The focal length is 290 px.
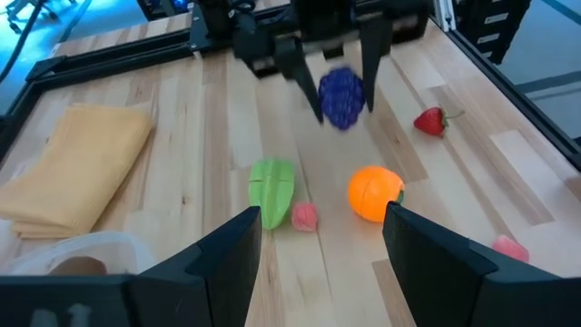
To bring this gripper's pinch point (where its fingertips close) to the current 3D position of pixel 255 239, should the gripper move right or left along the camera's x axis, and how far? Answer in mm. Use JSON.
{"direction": "left", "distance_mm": 22}

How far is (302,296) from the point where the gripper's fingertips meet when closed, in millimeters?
185

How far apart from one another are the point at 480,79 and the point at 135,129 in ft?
1.574

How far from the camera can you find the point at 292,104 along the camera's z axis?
0.426m

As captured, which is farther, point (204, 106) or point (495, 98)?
point (204, 106)

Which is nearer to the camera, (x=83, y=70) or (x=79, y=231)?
(x=79, y=231)

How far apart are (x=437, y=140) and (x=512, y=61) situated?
1.854 metres

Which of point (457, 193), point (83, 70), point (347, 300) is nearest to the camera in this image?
point (347, 300)

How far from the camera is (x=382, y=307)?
0.251 metres

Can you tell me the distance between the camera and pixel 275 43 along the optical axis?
28.6 centimetres

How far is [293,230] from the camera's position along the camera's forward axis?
1.006 feet

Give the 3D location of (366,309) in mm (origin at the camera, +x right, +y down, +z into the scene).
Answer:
(63, 123, 252)

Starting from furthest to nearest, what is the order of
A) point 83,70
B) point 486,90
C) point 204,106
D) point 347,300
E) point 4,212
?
point 83,70, point 204,106, point 486,90, point 4,212, point 347,300

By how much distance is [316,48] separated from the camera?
29.9cm

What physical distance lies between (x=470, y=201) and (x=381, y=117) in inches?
5.78

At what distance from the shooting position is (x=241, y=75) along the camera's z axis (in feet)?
1.599

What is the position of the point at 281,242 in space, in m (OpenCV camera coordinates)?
(-0.012, 0.077, 0.300)

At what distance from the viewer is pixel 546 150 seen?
0.318 metres

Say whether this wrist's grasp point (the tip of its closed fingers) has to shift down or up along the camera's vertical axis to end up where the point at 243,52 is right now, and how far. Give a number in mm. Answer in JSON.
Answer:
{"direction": "up", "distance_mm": 132}

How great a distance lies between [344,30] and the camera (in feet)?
0.933

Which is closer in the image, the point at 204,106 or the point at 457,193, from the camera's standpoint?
the point at 457,193

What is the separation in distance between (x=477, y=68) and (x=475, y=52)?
0.133 ft

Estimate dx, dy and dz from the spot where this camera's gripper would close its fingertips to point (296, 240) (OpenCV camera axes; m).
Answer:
(-0.007, 0.056, 0.190)

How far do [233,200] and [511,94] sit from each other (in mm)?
375

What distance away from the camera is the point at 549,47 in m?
1.733

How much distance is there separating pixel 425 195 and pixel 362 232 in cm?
7.9

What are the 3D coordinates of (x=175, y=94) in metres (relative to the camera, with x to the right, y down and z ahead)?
(-0.195, -0.121, 0.485)
